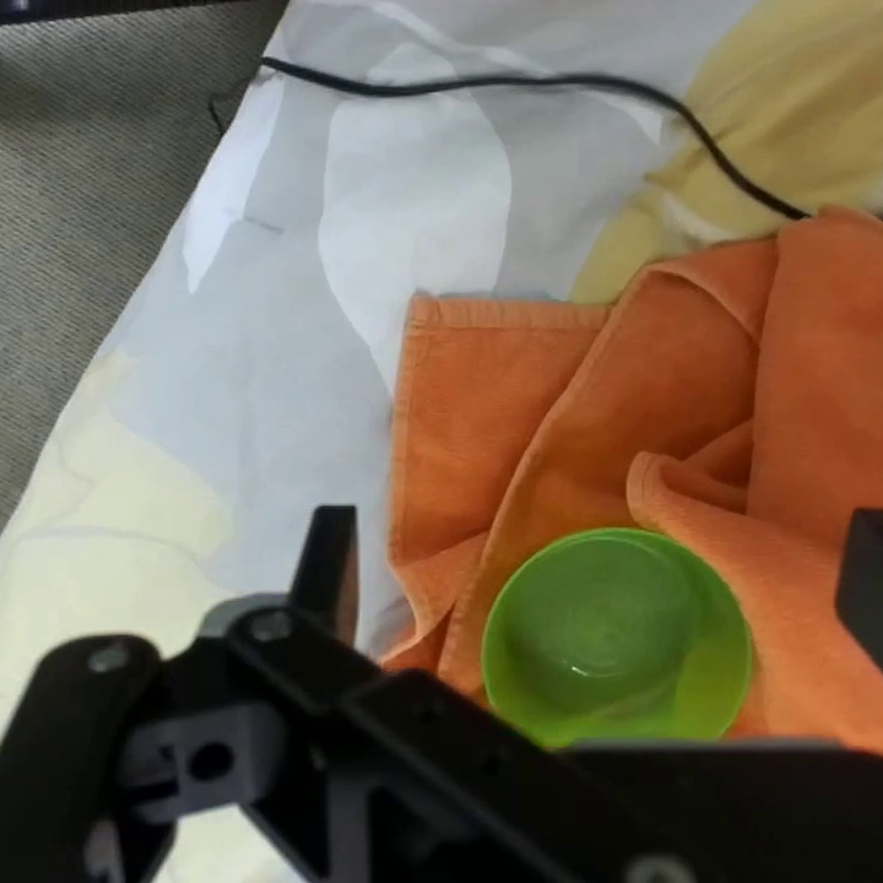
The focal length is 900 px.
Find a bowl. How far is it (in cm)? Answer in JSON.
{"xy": [606, 627], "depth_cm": 44.3}
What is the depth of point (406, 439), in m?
0.424
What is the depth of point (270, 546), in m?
0.428
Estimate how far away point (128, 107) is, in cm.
104.9
